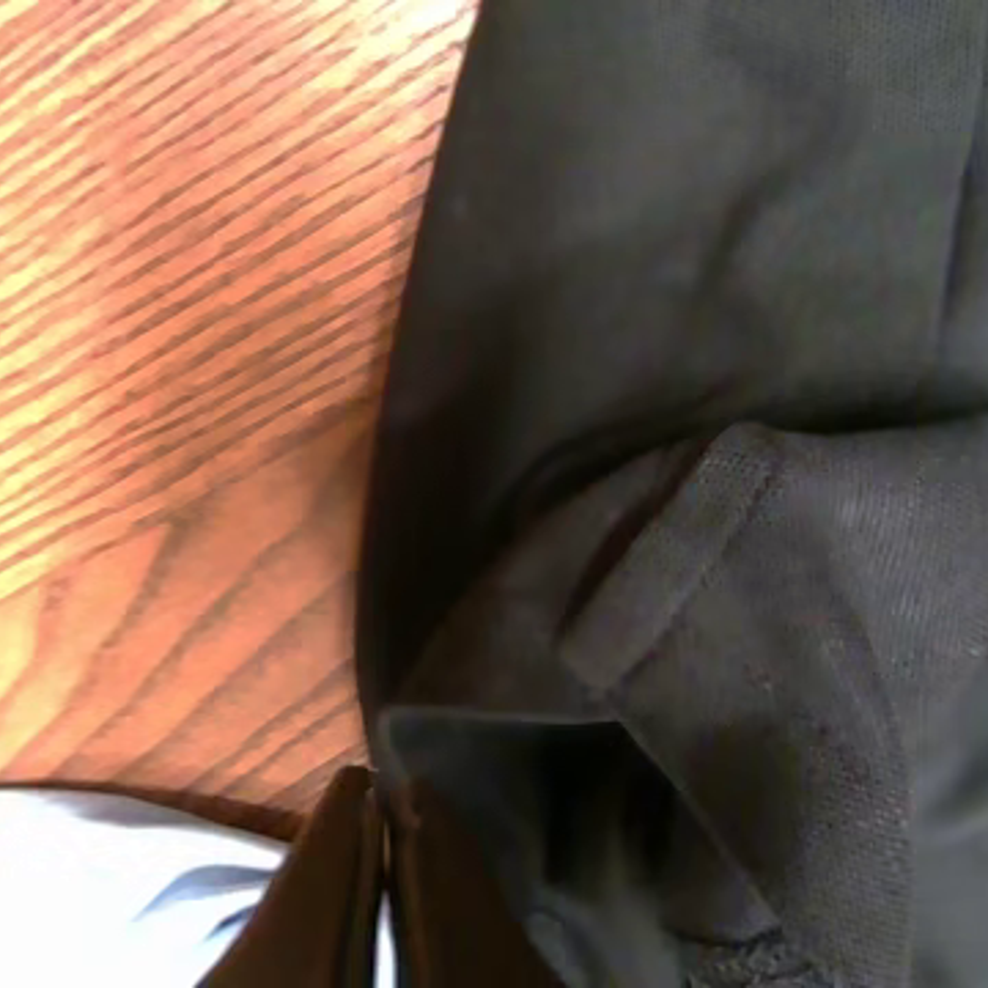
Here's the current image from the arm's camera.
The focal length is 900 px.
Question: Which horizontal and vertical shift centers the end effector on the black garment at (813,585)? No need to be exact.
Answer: right 2in and up 1in

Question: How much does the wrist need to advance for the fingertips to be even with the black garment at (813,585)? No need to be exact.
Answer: 1in

